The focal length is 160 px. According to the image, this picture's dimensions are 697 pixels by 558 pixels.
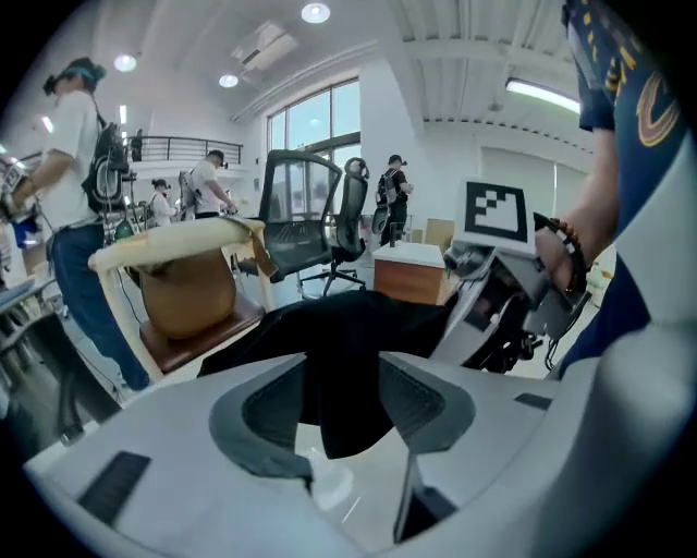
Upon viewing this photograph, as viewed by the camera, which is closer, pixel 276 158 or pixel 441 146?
pixel 276 158

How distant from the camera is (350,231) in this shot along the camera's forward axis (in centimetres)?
136.2

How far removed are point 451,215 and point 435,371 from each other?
3.53 metres

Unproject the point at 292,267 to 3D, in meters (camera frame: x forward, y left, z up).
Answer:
(0.807, 0.267, 0.046)

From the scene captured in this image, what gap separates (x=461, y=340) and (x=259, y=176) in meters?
6.06

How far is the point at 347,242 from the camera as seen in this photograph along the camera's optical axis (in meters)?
1.31

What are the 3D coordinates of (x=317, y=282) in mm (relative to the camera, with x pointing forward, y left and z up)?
(1750, 300, -66)

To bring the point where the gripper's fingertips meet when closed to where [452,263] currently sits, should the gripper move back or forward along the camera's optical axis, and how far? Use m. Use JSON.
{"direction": "forward", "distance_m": 0.041}

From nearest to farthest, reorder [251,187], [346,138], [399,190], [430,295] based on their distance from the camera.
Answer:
[430,295]
[399,190]
[346,138]
[251,187]

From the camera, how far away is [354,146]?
3.30 m

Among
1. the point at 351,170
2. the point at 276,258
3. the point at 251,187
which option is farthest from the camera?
the point at 251,187

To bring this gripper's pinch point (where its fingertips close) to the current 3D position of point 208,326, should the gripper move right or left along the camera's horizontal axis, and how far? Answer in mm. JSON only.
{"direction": "left", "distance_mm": 373}

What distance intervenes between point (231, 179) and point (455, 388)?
6456 millimetres

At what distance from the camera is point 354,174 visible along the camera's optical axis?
116.3 cm

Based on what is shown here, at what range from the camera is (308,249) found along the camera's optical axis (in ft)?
3.09

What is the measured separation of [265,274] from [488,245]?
17.04 inches

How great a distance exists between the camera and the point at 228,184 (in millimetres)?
4235

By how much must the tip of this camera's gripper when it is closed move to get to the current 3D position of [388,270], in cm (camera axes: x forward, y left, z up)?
(85.6, -24.8, 8.9)

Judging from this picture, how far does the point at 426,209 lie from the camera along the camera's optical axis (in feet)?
9.47

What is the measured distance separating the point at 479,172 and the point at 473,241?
3716 mm

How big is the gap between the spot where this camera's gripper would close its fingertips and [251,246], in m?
0.34

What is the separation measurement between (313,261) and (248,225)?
2.028 feet

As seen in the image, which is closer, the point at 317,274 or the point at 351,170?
the point at 351,170

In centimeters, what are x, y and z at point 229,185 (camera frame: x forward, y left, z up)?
(427.9, 375.5, 294.6)

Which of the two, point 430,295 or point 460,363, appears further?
point 430,295

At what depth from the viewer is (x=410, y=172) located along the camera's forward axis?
109.16 inches

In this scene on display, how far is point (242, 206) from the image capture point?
2021mm
